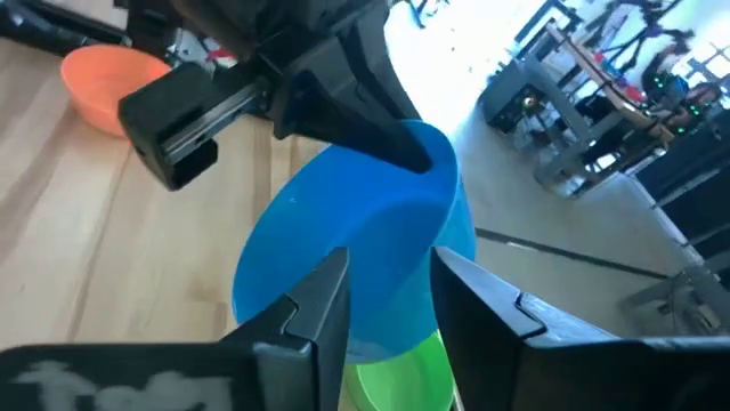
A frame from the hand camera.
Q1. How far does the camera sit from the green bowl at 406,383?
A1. roughly 40.8 centimetres

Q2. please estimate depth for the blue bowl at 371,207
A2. roughly 21.4 centimetres

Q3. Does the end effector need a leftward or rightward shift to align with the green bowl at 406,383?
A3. right

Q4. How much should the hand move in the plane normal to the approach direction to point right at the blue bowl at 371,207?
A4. left 0.6 centimetres / down 2.1 centimetres

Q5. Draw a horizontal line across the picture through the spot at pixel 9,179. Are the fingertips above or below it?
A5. below

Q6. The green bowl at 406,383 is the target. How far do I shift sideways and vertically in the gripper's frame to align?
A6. right 3.6 centimetres / down 27.3 centimetres

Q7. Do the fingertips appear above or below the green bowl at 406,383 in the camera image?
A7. above

